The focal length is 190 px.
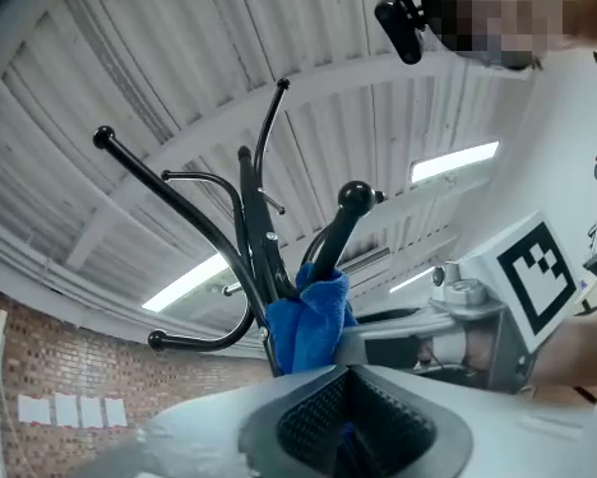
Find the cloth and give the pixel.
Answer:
(310, 318)

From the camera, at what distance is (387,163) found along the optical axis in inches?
84.04

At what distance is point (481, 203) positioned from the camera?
2584 mm

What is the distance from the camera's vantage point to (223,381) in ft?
10.01

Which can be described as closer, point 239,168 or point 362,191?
point 362,191

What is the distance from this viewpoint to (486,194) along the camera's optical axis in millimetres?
2397

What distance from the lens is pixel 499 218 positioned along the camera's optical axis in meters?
2.25

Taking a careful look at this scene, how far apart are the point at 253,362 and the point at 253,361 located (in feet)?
0.11

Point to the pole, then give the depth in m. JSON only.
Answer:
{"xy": [264, 279], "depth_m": 0.191}

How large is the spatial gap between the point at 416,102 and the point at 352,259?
8.592 feet

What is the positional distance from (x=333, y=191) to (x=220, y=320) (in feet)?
10.26

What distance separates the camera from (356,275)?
335.1 cm

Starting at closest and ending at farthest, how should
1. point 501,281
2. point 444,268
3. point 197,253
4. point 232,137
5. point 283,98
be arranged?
1. point 501,281
2. point 444,268
3. point 283,98
4. point 232,137
5. point 197,253

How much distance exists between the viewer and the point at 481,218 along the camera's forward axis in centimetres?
269.9

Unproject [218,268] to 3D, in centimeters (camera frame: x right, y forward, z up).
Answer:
(-69.7, 165.8, -23.9)

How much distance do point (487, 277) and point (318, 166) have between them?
203.0 centimetres

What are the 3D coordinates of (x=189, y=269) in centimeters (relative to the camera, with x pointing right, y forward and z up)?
(-93.6, 158.8, -23.3)

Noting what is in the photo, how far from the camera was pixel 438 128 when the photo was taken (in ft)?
6.05

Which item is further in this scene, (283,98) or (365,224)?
(365,224)
